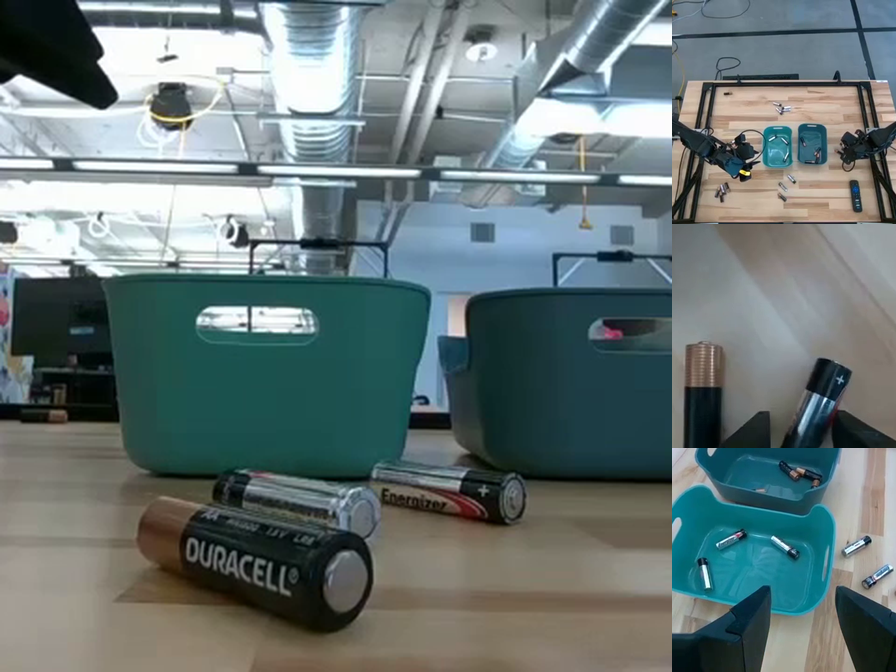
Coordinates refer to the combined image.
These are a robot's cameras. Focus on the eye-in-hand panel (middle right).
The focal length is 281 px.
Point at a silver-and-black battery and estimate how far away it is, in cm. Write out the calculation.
Pixel: (815, 396)
Endpoints: (794, 420), (826, 433)
Span in the image = sqrt((826 - 794)^2 + (433 - 420)^2) = 35 px
Actual span: about 1.3 cm
Depth = focal length * actual span / span in the image = 281 * 1.3 / 35 = 10.4 cm
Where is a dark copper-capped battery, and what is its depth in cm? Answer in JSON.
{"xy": [704, 406], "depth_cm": 10.1}
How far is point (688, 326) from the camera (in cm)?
11.4
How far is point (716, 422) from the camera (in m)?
0.104
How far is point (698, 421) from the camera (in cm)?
10.1
